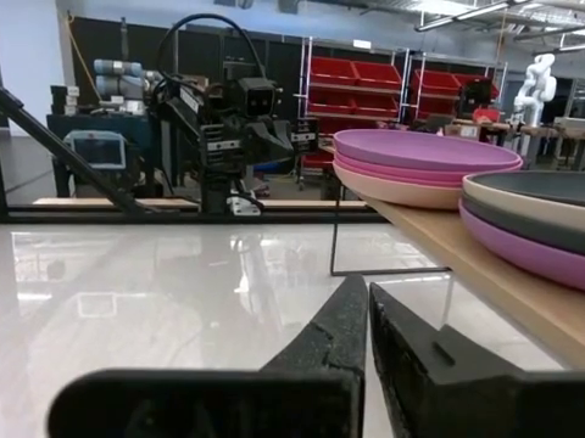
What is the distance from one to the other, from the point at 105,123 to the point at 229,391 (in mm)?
2805

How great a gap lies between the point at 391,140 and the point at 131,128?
243.1cm

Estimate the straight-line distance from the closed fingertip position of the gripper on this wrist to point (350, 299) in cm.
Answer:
2.2

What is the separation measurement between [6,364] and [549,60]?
3.559 m

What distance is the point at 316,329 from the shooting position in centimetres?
7.3

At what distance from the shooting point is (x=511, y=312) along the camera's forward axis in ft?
0.643

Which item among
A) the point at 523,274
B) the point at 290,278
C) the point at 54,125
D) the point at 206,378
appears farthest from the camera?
the point at 54,125

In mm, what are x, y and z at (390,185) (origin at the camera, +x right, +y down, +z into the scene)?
(84, -28, 330)

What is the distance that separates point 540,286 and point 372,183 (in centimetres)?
16.9

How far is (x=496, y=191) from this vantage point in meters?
0.208

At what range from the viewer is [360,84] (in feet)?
12.237

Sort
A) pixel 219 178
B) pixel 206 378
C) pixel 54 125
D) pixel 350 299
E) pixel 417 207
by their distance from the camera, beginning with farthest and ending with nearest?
pixel 54 125, pixel 219 178, pixel 417 207, pixel 350 299, pixel 206 378

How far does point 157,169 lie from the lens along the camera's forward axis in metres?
2.816

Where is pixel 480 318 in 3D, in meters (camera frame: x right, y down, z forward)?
(0.225, 0.119, 0.453)

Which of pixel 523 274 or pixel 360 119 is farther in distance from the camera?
pixel 360 119

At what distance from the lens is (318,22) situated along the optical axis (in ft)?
14.436

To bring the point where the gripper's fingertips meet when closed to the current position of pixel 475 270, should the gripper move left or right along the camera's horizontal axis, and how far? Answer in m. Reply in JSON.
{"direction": "right", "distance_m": 0.089}

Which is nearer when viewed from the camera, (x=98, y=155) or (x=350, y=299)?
(x=350, y=299)

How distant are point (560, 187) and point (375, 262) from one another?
335 millimetres

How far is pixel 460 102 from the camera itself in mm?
3810

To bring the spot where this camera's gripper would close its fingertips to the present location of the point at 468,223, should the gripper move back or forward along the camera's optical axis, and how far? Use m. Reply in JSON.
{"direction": "forward", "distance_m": 0.129}

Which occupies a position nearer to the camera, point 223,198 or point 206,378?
point 206,378

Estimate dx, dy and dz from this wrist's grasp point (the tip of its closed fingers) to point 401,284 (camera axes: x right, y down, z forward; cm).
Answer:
(13.1, 7.0, 42.1)

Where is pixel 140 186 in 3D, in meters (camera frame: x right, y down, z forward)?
(-1.089, -0.232, 2.930)

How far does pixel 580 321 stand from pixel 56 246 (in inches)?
24.94

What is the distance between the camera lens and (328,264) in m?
0.577

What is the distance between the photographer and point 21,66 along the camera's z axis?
3.822m
